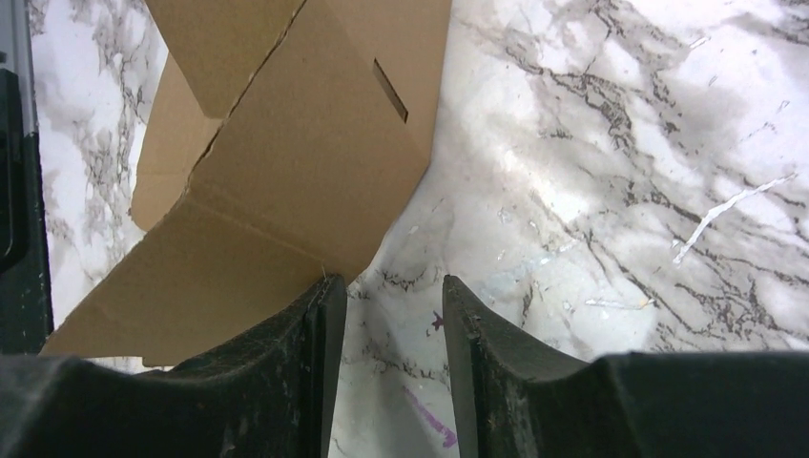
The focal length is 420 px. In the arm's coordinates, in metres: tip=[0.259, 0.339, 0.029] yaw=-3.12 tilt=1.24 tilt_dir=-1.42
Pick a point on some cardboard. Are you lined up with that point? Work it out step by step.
Cardboard: at (287, 142)
Where the gripper would land, going straight down: (408, 291)
Gap right in the image: about -0.005 m
Gap up in the image: about 0.026 m
Image right, in the arm's axes = (cos(yaw), sin(yaw)) = (cos(-3.12), sin(-3.12)) = (-1.000, -0.022)
Image up, in the arm's axes = (-sin(yaw), cos(yaw)) = (0.022, -1.000)
Move = gap right * image right + gap up * image up = -0.005 * (-1.000, -0.022) + 0.026 * (0.022, -1.000) = (0.006, -0.026) m
Target = tip + move = (0.259, 0.339) + (0.006, -0.026) = (0.265, 0.313) m
Distance to move = sqrt(0.006^2 + (-0.026)^2) = 0.027 m
Lined up (within 0.02 m)? 0.027 >= 0.02, so no
